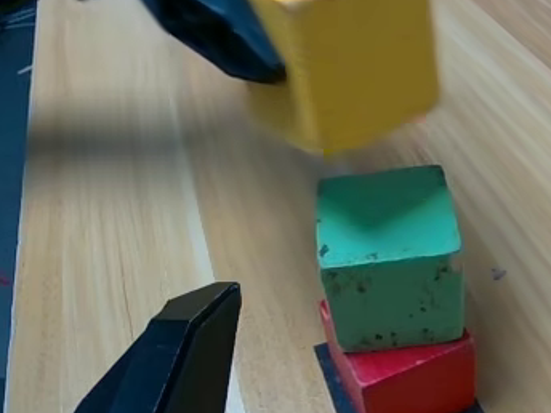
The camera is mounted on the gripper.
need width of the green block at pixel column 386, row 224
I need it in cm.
~3.8 cm.
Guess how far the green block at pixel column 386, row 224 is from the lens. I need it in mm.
~182 mm.
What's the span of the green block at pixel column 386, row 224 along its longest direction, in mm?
~54 mm.
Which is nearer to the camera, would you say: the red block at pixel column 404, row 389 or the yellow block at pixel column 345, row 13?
The yellow block.
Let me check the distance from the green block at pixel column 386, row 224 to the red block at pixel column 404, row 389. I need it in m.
~0.055 m.
